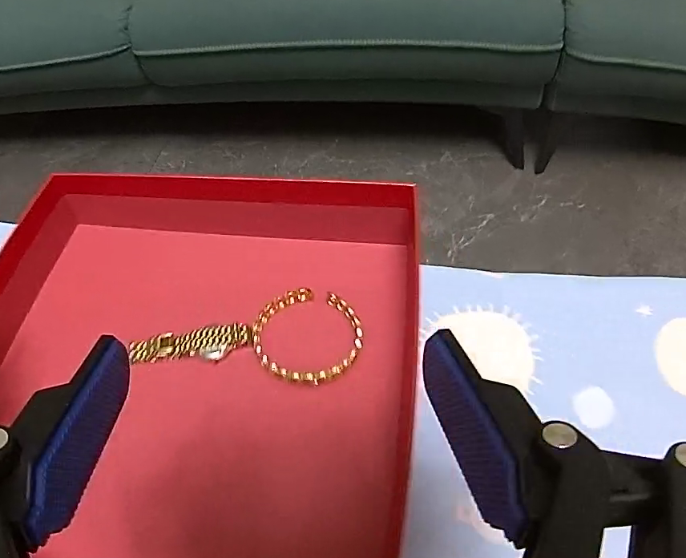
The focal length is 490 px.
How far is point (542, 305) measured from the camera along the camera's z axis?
0.884ft

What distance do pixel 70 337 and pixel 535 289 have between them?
0.908 ft

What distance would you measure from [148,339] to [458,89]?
0.65 metres

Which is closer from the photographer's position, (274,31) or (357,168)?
(274,31)

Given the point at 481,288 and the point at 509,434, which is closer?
the point at 509,434

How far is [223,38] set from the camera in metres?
0.67

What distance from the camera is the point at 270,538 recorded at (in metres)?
0.20

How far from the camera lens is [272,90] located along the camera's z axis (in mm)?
757

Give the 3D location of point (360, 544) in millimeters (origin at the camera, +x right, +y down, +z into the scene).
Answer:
(11, 119, 198)

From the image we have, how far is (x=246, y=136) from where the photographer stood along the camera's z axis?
39.66 inches

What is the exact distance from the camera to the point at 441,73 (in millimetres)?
685

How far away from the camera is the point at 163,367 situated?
0.832 feet

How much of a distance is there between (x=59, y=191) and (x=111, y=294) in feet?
0.27

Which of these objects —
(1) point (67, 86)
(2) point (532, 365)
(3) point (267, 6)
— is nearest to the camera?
(2) point (532, 365)

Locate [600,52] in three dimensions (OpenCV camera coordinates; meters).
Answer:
(0.403, -0.318, 0.616)

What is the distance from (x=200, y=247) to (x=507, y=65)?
0.58 metres

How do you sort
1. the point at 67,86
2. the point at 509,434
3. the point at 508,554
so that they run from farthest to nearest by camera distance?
the point at 67,86, the point at 508,554, the point at 509,434

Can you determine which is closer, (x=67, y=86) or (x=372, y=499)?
(x=372, y=499)

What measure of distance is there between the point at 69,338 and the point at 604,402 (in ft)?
0.99

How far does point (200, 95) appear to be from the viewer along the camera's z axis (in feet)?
2.56

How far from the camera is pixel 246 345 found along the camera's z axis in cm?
26.2

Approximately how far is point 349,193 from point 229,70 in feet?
1.78

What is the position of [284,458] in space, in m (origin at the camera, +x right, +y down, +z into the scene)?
(-0.025, 0.086, 0.224)
